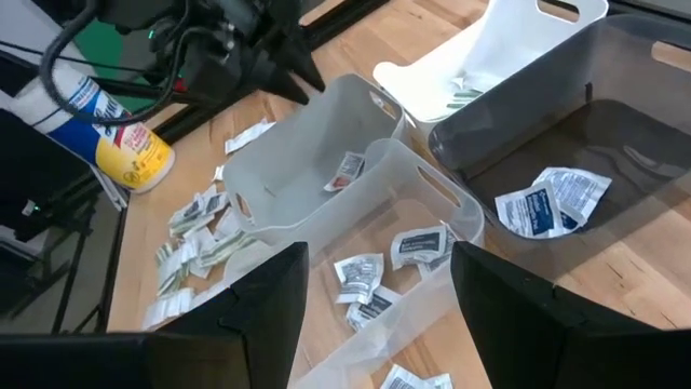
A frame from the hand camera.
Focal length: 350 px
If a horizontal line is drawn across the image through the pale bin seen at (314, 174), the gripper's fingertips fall below it.
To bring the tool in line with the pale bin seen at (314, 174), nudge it left.
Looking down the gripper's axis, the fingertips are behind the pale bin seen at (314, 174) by 34 cm.
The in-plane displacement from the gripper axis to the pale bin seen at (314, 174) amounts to 6 cm to the left and 8 cm down.
